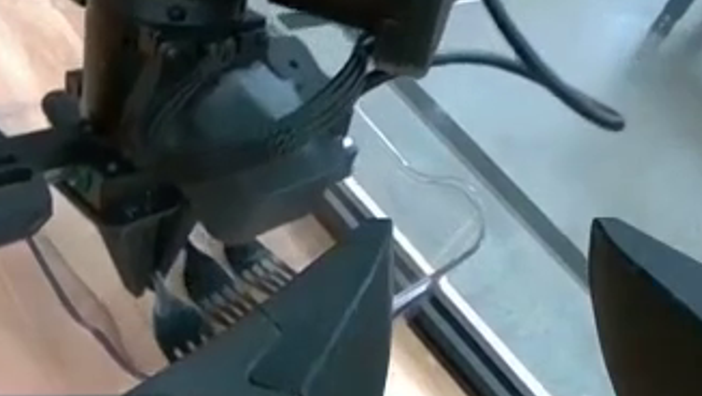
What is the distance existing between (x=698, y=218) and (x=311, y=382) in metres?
2.155

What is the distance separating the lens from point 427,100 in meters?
1.985

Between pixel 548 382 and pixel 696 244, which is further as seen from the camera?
pixel 696 244

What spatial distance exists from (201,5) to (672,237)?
6.192ft

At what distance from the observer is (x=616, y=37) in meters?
2.518

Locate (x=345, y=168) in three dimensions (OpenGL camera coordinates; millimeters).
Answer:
(-1, 11, -265)

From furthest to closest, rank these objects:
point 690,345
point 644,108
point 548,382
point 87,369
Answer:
1. point 644,108
2. point 548,382
3. point 87,369
4. point 690,345

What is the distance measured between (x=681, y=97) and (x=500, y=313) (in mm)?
1333

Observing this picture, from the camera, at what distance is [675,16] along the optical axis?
2.613 metres

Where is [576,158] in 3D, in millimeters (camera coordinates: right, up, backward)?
(656, 115, -1976)

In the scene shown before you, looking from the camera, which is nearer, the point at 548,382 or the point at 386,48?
the point at 386,48

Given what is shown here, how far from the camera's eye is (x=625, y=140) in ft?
6.900

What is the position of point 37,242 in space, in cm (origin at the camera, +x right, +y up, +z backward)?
(-15.0, -2.0, -36.5)

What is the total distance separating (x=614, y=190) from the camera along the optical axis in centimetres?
193.2

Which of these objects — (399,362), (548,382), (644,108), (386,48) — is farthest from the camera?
(644,108)

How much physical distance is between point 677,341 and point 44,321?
0.319 m

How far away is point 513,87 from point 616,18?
2.752ft

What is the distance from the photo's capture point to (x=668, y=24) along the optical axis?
2649 mm

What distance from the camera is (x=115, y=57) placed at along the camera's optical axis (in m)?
0.254

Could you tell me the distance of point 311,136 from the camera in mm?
251

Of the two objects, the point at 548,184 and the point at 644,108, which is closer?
the point at 548,184

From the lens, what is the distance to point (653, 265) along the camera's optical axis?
3.26 inches

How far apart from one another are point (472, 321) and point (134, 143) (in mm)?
208
